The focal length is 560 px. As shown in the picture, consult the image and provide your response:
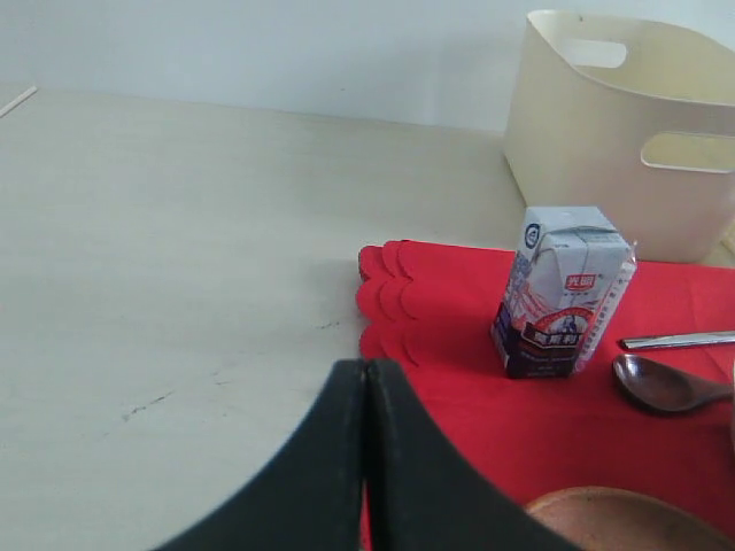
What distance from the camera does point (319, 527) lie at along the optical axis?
0.203 ft

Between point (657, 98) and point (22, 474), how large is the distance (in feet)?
1.411

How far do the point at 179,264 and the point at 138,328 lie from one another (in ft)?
0.229

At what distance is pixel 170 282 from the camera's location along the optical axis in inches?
16.14

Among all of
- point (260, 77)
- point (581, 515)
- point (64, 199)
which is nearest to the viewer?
point (581, 515)

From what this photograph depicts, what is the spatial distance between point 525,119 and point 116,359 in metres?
0.411

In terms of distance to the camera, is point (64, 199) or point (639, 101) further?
point (64, 199)

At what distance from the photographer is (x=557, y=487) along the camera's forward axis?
293 millimetres

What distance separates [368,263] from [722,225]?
0.282 m

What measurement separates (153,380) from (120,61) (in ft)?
1.504

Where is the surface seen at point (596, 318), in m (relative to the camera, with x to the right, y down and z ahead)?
(0.132, 0.039, 0.326)

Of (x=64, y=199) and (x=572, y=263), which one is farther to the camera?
(x=64, y=199)

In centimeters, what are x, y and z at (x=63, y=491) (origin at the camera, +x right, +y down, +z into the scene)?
(-14.7, 11.8, 27.9)

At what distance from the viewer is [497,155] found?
0.630m

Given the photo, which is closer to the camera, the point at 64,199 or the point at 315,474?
the point at 315,474

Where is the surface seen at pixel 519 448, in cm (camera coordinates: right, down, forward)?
(8.4, 10.8, 31.0)

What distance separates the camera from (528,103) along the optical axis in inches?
21.16

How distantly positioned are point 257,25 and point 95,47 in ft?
0.620

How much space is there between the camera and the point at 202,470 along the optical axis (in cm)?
29.4

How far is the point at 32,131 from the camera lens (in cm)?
58.6

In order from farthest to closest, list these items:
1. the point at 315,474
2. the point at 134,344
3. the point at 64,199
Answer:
the point at 64,199 → the point at 134,344 → the point at 315,474

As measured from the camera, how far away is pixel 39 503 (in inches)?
10.75

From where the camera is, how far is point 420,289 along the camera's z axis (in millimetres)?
408
